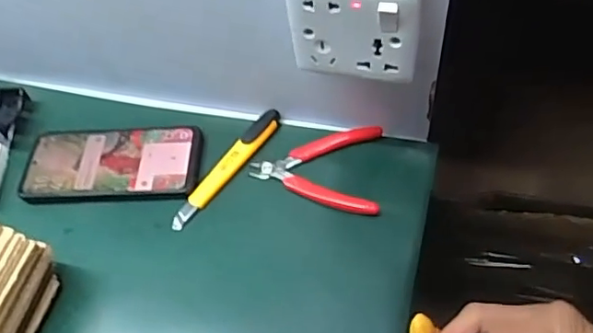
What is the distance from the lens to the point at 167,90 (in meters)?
0.554

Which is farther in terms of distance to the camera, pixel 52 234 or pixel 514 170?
pixel 514 170

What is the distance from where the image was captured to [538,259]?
2.444ft

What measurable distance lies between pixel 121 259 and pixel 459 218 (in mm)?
422

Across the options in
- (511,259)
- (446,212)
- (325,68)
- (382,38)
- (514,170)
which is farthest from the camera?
(514,170)

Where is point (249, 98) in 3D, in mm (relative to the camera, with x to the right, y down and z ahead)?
(-46, -67, 544)

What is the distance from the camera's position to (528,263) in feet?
2.486

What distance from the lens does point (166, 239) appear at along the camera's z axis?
0.492m

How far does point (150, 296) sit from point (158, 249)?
0.135ft

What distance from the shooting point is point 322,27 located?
375 millimetres

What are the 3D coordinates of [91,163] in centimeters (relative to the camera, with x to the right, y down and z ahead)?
(-19.5, -0.3, 53.0)

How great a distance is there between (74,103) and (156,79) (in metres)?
0.106

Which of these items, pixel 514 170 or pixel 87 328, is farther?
pixel 514 170

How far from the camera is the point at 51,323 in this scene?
1.505ft

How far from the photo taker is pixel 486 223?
0.705 meters

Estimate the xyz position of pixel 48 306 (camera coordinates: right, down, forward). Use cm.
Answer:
(-20.1, 11.4, 45.2)

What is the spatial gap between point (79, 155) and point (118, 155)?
0.132ft

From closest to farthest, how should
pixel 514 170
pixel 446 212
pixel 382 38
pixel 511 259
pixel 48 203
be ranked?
pixel 382 38 < pixel 48 203 < pixel 446 212 < pixel 511 259 < pixel 514 170

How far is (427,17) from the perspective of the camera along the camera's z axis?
39.1cm

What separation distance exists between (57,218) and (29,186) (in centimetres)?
4.4

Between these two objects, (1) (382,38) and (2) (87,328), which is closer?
(1) (382,38)

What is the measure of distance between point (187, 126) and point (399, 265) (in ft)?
0.797

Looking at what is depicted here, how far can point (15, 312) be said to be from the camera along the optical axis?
414 millimetres
